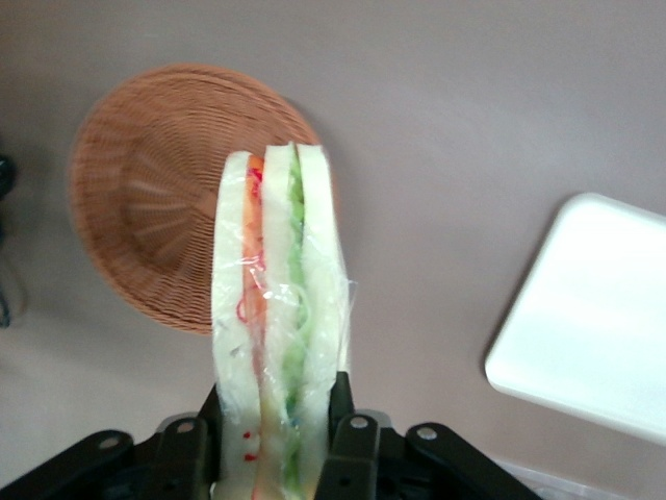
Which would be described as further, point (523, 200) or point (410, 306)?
point (410, 306)

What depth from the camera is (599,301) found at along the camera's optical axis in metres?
0.50

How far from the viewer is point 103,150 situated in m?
0.43

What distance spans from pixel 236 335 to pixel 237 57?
40.5cm

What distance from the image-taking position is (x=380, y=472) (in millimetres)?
104

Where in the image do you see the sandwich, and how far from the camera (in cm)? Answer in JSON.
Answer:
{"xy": [276, 323], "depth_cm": 12.1}

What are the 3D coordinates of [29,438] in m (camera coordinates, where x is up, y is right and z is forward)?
(-0.274, -0.460, 0.604)

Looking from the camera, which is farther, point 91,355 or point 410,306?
point 91,355

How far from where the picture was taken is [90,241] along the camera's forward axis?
1.487ft

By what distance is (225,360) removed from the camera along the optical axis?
11.9cm

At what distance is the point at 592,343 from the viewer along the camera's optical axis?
20.23 inches

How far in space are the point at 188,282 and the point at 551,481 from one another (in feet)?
1.91

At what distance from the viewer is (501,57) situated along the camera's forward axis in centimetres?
42.6

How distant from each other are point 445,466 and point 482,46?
44.4 centimetres

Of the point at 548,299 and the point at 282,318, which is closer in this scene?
the point at 282,318

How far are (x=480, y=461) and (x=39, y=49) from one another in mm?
574

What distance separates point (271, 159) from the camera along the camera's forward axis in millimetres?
139

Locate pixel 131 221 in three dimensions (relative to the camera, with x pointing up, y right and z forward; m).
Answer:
(0.041, -0.245, 0.482)
